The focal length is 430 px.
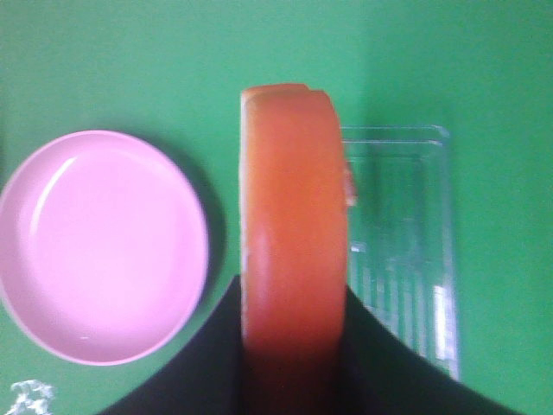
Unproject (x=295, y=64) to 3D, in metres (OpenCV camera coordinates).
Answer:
(0.018, -0.118, 0.398)

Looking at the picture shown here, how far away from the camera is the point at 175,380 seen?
0.233 feet

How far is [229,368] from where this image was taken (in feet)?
0.245

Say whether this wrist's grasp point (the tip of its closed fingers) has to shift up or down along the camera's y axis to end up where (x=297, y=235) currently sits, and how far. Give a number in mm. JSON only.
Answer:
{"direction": "up", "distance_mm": 24}

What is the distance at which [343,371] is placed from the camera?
0.259 ft

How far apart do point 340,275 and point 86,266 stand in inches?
15.11

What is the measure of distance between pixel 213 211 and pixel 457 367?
244mm

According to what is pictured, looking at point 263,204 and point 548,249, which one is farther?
point 548,249

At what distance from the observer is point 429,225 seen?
1.203 ft

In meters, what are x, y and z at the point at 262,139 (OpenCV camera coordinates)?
(-0.003, -0.010, 0.080)

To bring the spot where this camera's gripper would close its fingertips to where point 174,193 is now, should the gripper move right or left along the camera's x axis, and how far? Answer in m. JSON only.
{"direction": "left", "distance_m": 0.091}

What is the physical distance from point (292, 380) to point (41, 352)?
1.394 ft

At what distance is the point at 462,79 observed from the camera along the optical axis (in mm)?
373

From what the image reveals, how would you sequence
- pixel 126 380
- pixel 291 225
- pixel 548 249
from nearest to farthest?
1. pixel 291 225
2. pixel 548 249
3. pixel 126 380

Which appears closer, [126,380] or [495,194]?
[495,194]

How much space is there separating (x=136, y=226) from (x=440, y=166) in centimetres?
27.3

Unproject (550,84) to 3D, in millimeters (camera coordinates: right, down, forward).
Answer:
(227, -89, 361)

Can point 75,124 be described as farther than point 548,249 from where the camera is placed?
Yes

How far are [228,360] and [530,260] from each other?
13.74 inches

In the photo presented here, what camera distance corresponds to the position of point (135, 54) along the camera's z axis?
426 millimetres

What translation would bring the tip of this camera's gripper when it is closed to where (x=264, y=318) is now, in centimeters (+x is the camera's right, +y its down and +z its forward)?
(-0.2, -0.9, -4.4)

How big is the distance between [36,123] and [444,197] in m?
0.396

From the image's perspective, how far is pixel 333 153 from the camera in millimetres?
80

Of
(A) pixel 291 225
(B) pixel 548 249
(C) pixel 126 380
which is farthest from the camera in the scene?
(C) pixel 126 380

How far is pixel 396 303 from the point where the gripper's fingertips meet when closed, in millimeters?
272

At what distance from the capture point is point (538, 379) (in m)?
0.343

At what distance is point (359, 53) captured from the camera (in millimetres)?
389
